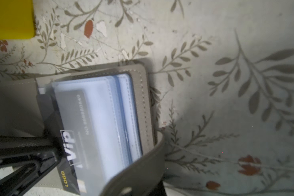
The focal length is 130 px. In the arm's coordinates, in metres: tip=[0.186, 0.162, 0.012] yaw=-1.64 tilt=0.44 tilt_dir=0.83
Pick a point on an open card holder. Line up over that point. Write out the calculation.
Open card holder: at (14, 104)
Where the gripper would land: (152, 170)
Offset right in the picture ~ -0.129 m
Offset up in the picture ~ 0.040 m
Picture right, in the arm's axes = (cos(yaw), sin(yaw)) = (cos(-1.64), sin(-1.64)) = (-0.069, -0.998)
Picture up, in the arm's axes = (-sin(yaw), cos(yaw)) = (0.998, -0.069)
Move = offset right * picture right + offset up * picture up = -0.129 * (-0.069, -0.998) + 0.040 * (0.998, -0.069) = (0.049, 0.126) m
Target = tip + move = (0.186, 0.162) + (0.049, 0.126) = (0.235, 0.288) m
Length of the move = sqrt(0.049**2 + 0.126**2) = 0.135 m
Already lined up (within 0.02 m)? 0.135 >= 0.02, so no
